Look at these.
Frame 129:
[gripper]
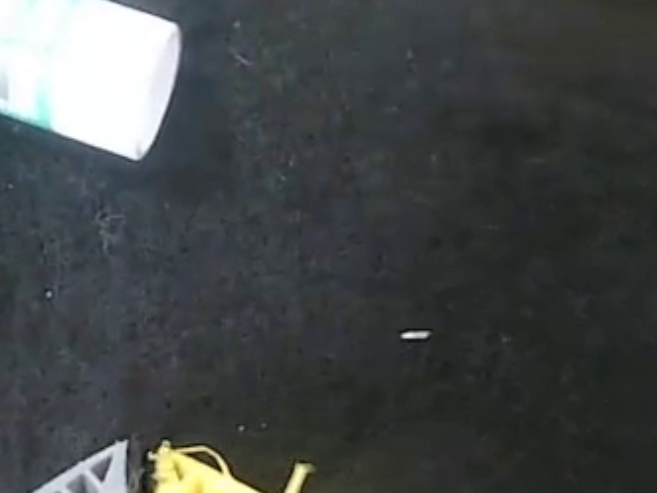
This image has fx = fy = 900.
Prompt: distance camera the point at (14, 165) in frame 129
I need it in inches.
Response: 5.8 inches

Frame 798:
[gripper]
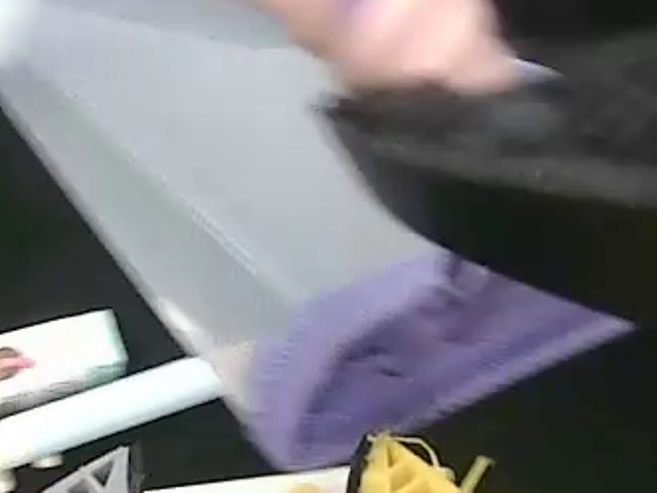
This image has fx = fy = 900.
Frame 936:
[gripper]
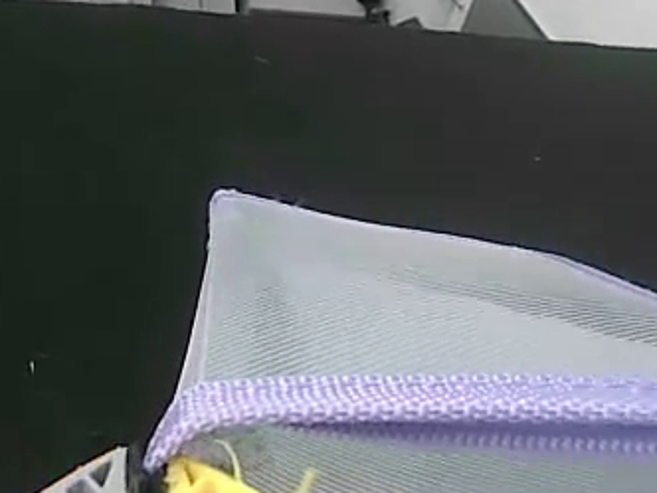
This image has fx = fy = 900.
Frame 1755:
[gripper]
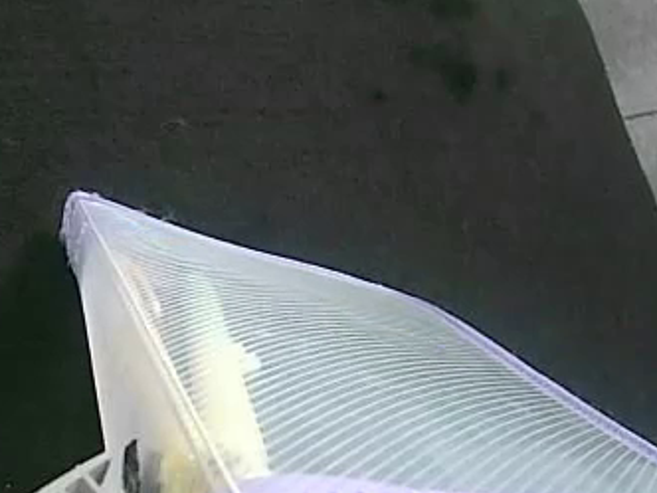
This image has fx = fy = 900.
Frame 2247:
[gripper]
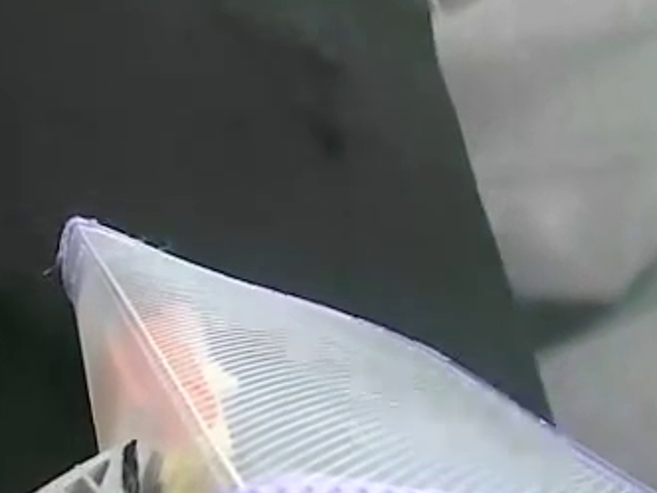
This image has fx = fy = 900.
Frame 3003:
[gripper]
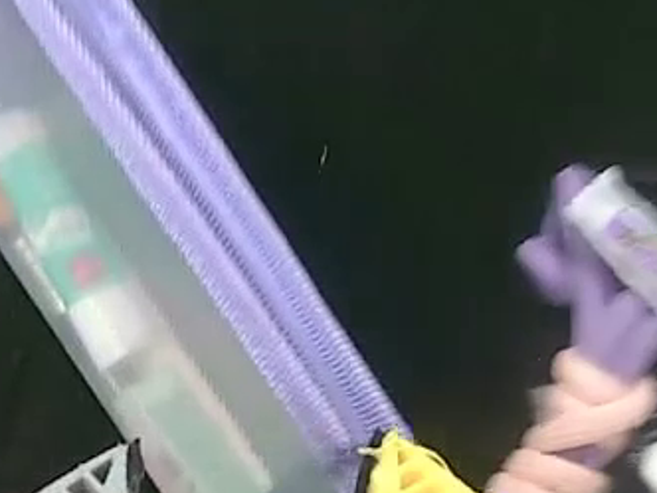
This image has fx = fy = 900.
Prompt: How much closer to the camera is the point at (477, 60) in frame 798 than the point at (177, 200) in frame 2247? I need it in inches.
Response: 11.0 inches

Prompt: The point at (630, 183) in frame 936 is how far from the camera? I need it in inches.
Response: 17.2 inches

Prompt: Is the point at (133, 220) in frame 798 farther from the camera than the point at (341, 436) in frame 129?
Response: Yes

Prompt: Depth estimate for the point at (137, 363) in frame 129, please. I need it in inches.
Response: 5.6 inches

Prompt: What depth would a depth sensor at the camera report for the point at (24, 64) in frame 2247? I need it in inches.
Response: 13.6 inches

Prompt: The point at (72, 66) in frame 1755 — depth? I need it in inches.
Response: 12.6 inches

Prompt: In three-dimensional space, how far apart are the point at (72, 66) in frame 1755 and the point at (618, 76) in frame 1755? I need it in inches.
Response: 19.4 inches

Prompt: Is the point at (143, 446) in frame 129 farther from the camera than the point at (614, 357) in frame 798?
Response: No

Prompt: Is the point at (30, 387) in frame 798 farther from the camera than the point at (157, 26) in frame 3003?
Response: No

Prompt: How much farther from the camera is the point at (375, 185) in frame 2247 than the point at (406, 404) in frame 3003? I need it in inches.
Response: 6.1 inches

